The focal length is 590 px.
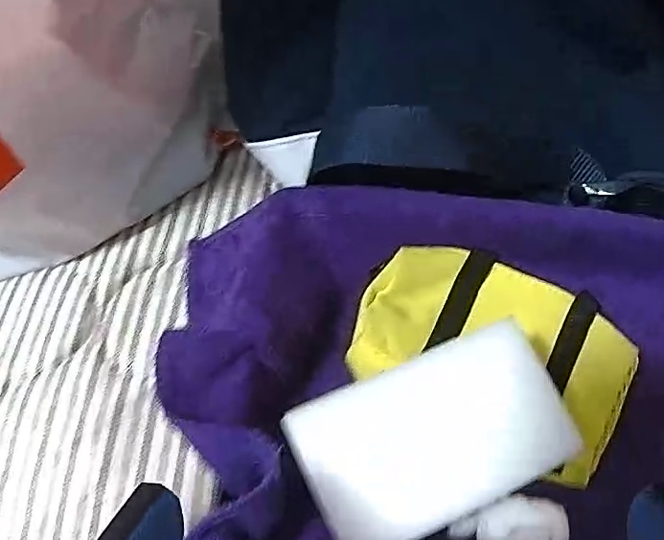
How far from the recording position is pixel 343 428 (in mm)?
166

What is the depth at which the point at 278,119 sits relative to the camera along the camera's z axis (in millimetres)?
285

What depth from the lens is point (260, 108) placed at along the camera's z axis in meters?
0.285

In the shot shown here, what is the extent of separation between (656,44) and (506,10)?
88 millimetres

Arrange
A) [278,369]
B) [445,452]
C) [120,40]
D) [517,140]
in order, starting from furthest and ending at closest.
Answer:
[517,140] > [120,40] > [278,369] > [445,452]

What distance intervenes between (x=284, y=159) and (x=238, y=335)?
0.109m

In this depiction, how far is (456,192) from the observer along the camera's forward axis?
26.0 cm

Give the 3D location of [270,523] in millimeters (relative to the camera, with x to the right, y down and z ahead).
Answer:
(-20, 77, 169)

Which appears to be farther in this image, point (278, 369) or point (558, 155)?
point (558, 155)

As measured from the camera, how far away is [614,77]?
282 mm

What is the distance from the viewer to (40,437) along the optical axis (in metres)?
0.222

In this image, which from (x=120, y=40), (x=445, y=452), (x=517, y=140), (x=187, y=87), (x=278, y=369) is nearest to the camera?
(x=445, y=452)

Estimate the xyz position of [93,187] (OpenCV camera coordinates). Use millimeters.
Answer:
(-114, -41, 263)

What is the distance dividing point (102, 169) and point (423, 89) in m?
0.155

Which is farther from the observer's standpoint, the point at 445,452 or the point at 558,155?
the point at 558,155

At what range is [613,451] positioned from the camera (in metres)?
0.206

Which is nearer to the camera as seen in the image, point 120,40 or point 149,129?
point 120,40

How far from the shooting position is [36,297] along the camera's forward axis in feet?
0.895

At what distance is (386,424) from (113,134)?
181 mm

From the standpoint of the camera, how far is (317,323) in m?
0.242

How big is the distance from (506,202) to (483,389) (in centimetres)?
11.4

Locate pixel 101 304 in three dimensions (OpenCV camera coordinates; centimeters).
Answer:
(-11.2, 1.5, 27.0)

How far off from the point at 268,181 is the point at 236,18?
0.092m
